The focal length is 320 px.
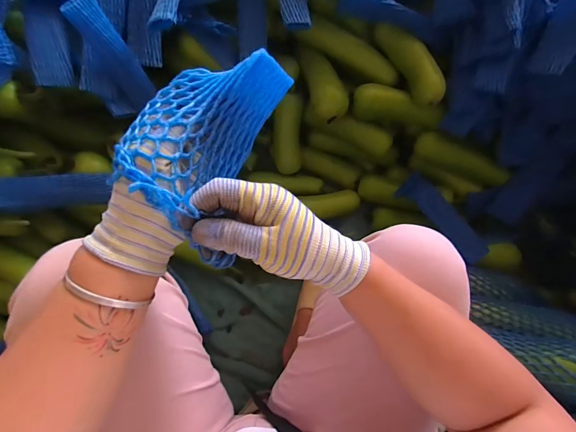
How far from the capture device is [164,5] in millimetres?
486

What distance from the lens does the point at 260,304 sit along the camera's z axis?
71.7 centimetres

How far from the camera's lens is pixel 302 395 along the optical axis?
1.282 ft

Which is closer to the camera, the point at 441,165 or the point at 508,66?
the point at 508,66

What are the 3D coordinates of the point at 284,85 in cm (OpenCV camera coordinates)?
(-0.3, -10.8, 26.7)

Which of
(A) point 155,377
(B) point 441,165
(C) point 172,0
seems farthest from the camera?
(B) point 441,165

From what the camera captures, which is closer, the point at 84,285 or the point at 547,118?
the point at 84,285

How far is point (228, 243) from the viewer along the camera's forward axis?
0.771 ft

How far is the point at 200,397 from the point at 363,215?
52.4cm

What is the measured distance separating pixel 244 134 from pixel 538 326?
58.4 centimetres

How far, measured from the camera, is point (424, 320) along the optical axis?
0.260 meters

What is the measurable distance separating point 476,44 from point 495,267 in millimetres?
425

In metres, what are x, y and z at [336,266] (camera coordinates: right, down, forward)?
(0.038, 0.040, 0.255)

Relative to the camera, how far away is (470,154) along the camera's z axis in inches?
25.43

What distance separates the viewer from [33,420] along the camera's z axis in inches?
8.06

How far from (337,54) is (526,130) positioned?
0.388m

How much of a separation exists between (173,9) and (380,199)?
52.6 centimetres

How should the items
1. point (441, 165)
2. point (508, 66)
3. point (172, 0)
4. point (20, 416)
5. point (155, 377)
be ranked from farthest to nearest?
point (441, 165)
point (508, 66)
point (172, 0)
point (155, 377)
point (20, 416)

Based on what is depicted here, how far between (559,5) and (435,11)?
179 mm

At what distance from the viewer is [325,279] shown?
0.260m

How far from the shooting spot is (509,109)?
58.1cm

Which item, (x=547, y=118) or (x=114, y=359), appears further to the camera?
(x=547, y=118)

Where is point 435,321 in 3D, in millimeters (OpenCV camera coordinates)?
(121, 87, 263)
